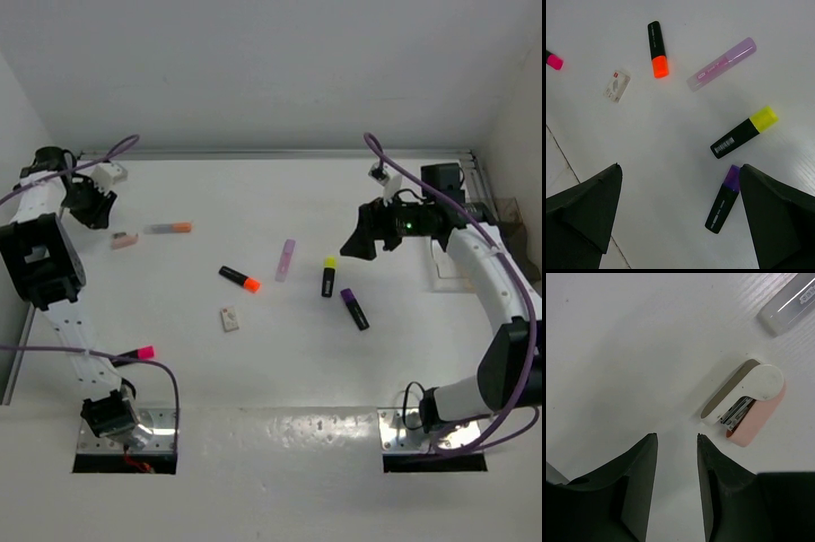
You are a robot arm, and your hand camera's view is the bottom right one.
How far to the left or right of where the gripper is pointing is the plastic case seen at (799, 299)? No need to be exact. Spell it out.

right by eighty-five millimetres

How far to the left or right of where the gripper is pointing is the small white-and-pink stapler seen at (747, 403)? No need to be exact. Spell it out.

right by fifty-one millimetres

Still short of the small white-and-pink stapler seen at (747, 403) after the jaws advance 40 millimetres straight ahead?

no

